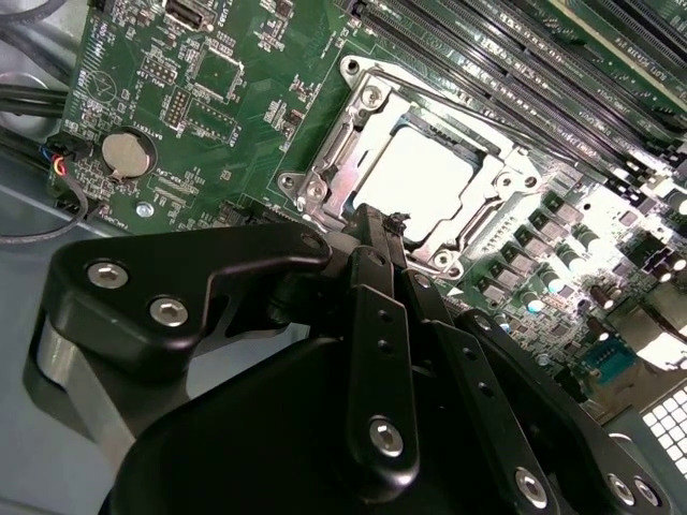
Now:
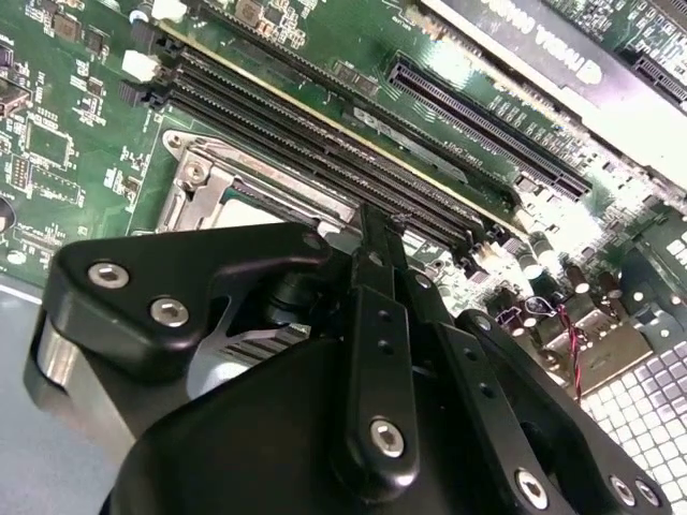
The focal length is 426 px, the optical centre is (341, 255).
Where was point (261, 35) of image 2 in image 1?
out of view
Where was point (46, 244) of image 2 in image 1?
[181, 192]
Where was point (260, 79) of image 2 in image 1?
out of view
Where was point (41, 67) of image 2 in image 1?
out of view
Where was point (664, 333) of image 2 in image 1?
out of view
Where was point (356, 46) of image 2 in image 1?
out of view
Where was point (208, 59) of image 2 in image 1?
out of view
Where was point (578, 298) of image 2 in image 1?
out of view
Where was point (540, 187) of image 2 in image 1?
out of view
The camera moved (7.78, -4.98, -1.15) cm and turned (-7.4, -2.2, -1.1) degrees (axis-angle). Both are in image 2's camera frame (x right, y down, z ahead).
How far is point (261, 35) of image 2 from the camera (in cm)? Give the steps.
Match in image 1: out of view, so can't triangulate
Estimated depth ≈ 14.2 cm
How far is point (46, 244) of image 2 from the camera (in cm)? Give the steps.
Match in image 1: (181, 192)
Lens distortion: small
Corrected for the turn = (181, 192) rotated by (7.4, 2.2, 1.1) degrees = (197, 133)
Disparity in x = 197 - 46 = 151 px
Pixels from centre = 197 - 341 = -144 px
Depth = (focal length × move right - pixels from centre × move ahead) / disparity = (426 × 7.78 - (-144) × (-1.15)) / 151 = (3314.28 - 165.6) / 151 = 3148.68 / 151 = 20.9 cm
